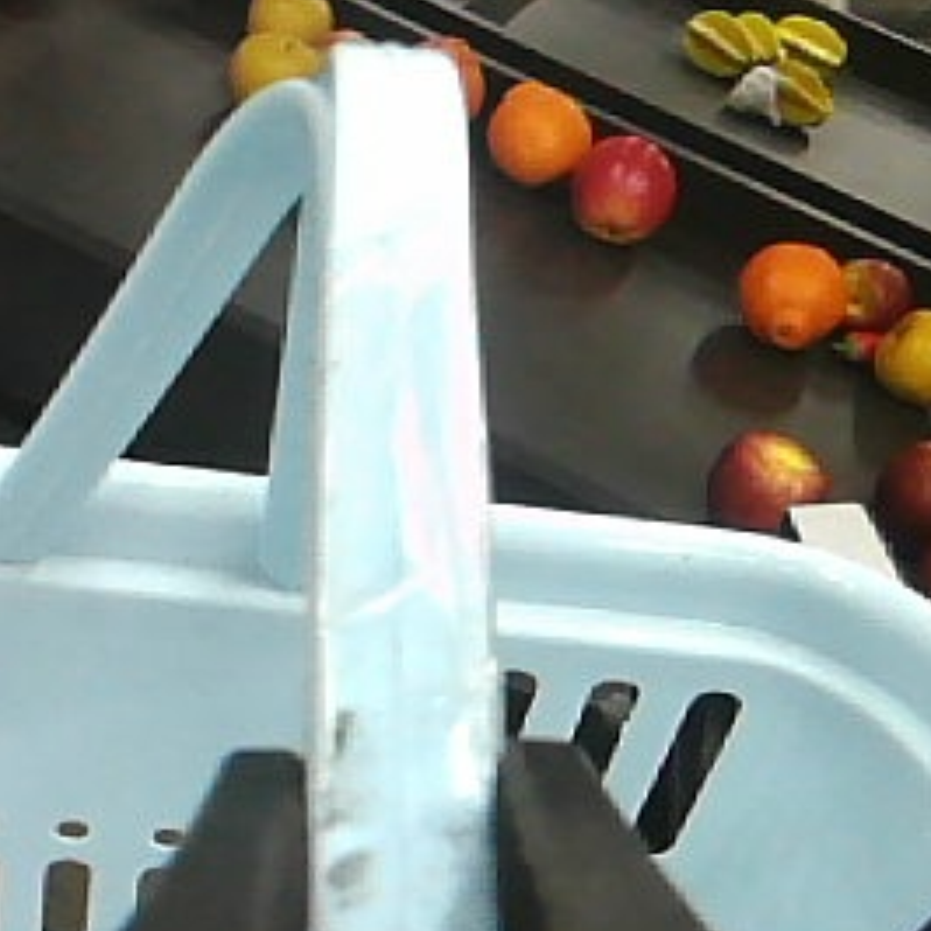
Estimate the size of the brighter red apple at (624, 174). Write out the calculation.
Real size ≈ 9.5 cm
Opposite edges: (624, 134), (624, 243)
Size in the image = 243 - 134 = 109 px
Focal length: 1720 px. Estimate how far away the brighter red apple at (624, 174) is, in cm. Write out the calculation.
Depth = focal length × real size / size in the image = 1720 × 9.5 / 109 = 149.9 cm
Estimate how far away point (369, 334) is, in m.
0.15
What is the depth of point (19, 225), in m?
1.06
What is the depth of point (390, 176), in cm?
15.9
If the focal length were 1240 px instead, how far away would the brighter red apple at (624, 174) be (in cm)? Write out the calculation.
Depth = focal length × real size / size in the image = 1240 × 9.5 / 109 = 108.1 cm
